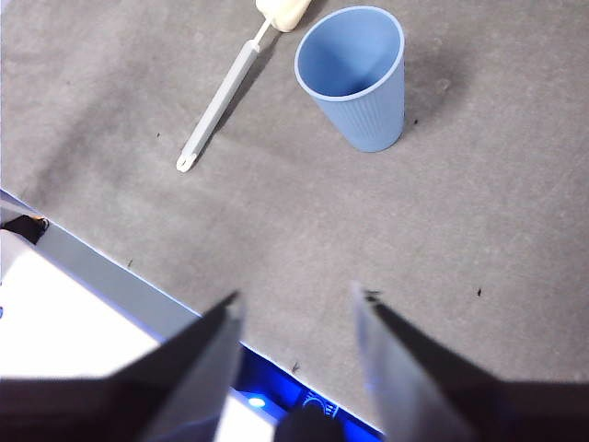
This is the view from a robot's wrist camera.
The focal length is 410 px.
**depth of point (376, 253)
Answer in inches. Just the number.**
14.3

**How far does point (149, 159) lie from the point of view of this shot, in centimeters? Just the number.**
49.2

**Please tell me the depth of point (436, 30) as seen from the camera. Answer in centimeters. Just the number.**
41.4

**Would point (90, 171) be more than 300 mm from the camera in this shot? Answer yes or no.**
Yes.

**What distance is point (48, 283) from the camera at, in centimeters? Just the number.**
48.1

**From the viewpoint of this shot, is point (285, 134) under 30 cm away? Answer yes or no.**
No.

